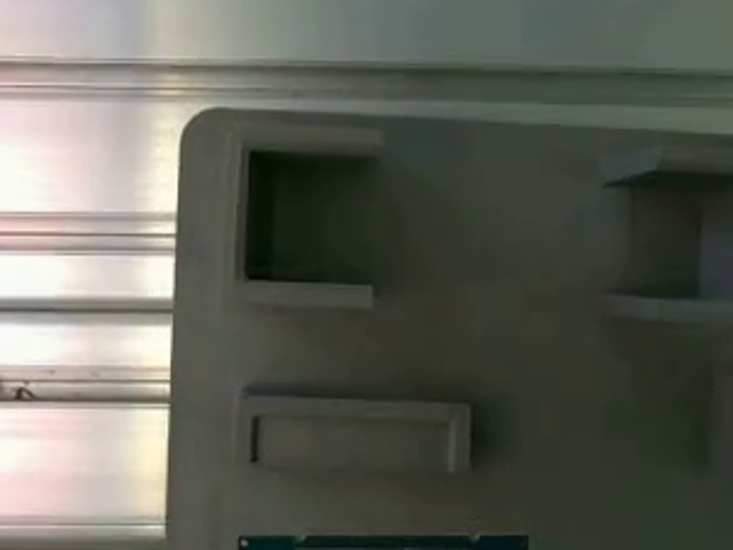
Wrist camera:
the surface at (349, 295) z distance from camera (mm) = 208
the surface at (45, 385) to the grey fixture plate @ (622, 451) dist (mm) = 152
camera-to-grey fixture plate @ (622, 451) distance (mm) = 253
camera range to the surface at (98, 208) (mm) = 248
